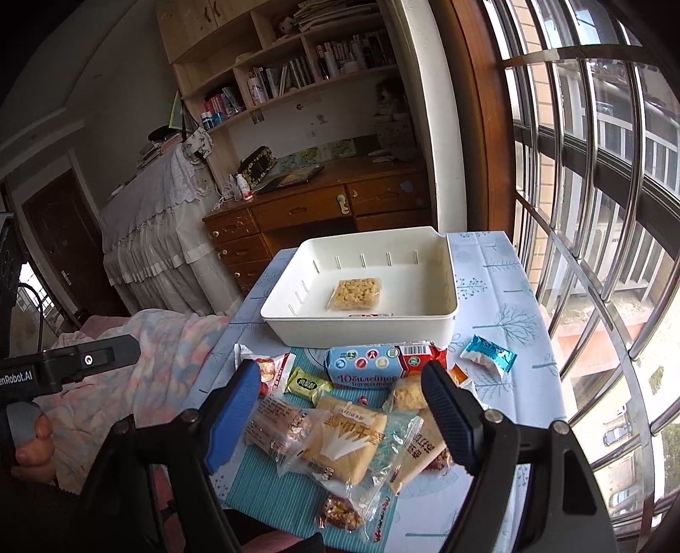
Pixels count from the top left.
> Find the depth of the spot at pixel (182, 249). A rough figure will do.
1.29 metres
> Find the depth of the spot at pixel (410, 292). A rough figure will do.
0.49 metres
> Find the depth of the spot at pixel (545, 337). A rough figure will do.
0.32 metres
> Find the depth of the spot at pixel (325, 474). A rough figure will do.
0.23 metres
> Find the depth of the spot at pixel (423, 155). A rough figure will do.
0.94 metres
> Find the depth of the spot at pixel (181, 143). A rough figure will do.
1.12 metres
